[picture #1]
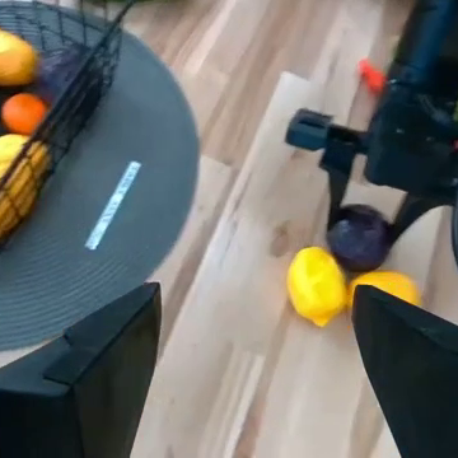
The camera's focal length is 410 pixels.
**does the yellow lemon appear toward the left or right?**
right

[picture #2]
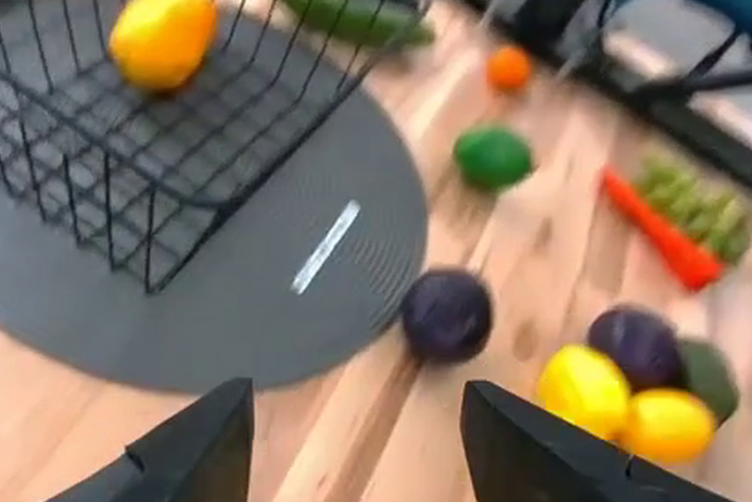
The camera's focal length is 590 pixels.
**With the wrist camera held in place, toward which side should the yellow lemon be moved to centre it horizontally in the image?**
left

